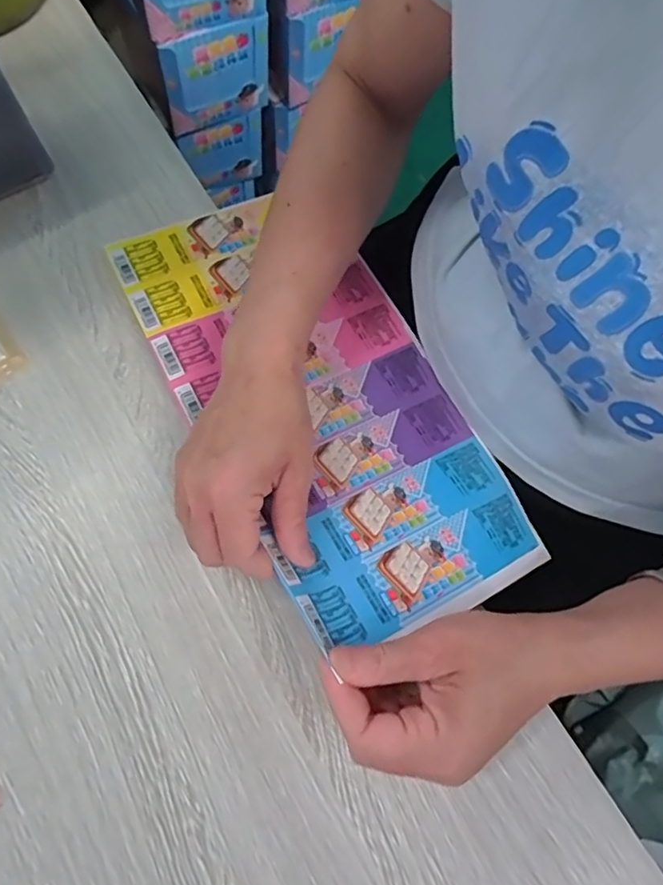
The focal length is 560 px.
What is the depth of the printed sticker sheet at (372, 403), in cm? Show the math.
Edge pixels: (213, 214), (442, 618)
Actual size ≈ 31.5 cm
Apparent size = √((442 - 213)² + (618 - 214)²) = 464 px
Depth = focal length · actual size / apparent size = 560 · 31.5 / 464 = 38.0 cm
